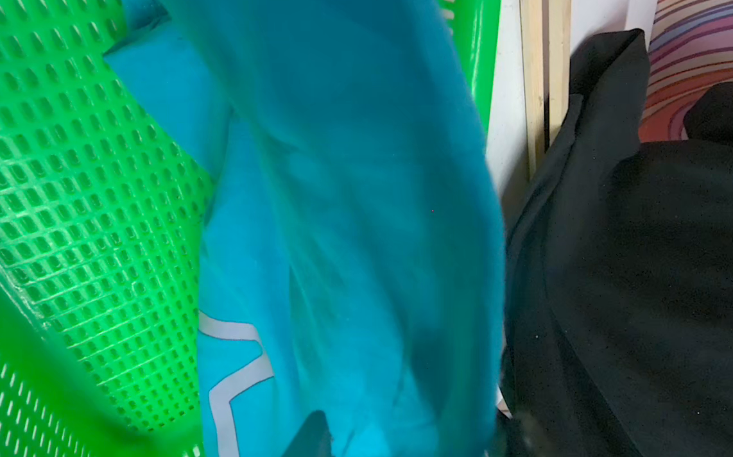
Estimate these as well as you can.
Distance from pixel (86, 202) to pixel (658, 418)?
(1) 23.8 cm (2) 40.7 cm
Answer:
(2) 40.7 cm
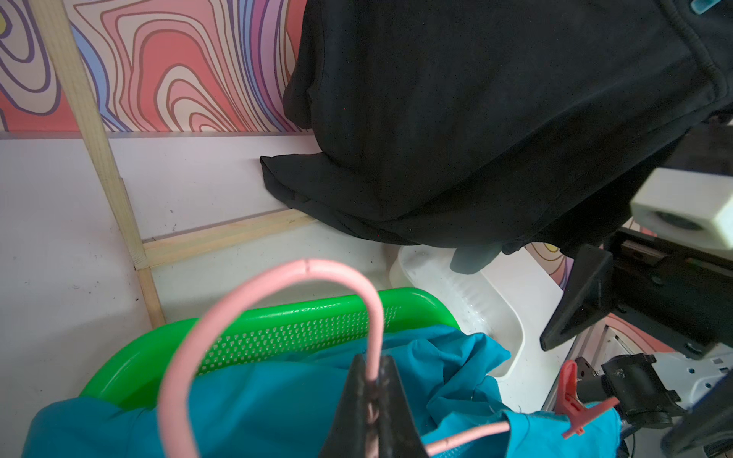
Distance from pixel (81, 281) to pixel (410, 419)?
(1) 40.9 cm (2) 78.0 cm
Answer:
(1) 40.9 cm
